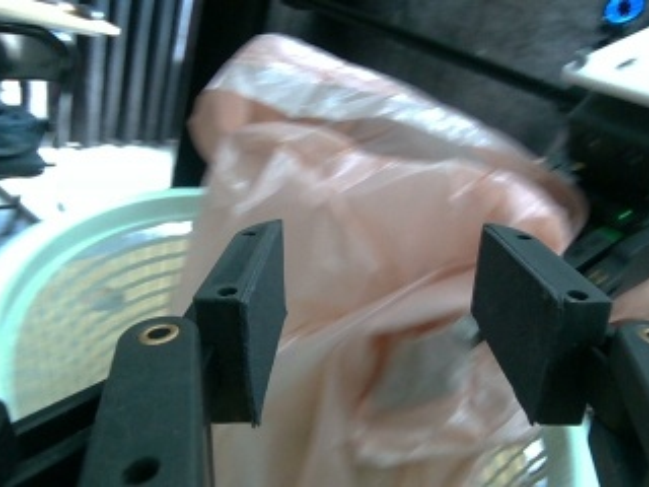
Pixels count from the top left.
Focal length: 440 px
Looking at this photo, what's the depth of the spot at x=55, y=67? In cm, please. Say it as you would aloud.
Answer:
one hundred nine centimetres
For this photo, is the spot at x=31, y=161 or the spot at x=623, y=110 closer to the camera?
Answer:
the spot at x=623, y=110
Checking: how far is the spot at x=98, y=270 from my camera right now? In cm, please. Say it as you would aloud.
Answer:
twenty-five centimetres
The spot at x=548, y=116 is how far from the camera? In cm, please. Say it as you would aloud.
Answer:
one hundred fifteen centimetres
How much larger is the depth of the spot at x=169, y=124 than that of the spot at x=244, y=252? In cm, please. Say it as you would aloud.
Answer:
two hundred forty-five centimetres
